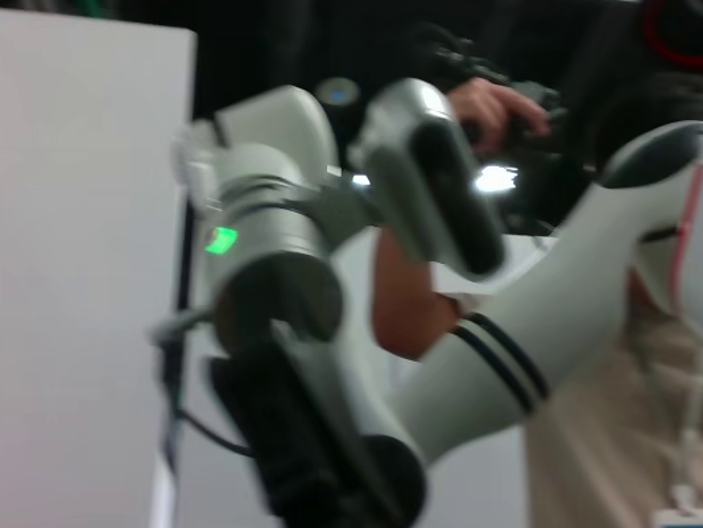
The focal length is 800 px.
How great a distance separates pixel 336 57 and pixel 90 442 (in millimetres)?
2974

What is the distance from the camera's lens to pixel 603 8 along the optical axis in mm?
3399

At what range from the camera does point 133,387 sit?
0.851 metres

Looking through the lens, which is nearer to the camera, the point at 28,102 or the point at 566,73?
the point at 28,102

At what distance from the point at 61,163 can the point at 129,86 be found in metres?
0.129

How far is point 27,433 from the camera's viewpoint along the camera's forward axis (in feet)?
2.646

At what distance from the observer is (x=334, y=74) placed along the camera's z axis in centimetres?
371.8

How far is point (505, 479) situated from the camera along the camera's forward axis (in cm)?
132.6

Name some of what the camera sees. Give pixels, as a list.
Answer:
- person (604, 442)

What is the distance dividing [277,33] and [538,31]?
1.137 metres

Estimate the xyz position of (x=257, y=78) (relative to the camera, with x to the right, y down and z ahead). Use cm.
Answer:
(-40.8, -80.7, 352.1)

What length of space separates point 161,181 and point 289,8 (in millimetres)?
2341

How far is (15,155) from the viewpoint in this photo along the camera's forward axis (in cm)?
90.1

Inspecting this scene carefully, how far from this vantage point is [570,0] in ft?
11.016

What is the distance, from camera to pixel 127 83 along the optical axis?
3.173 ft

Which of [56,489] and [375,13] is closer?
[56,489]

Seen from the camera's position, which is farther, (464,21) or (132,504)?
(464,21)

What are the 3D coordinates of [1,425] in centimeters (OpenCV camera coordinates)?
(-35.2, 16.3, 80.3)
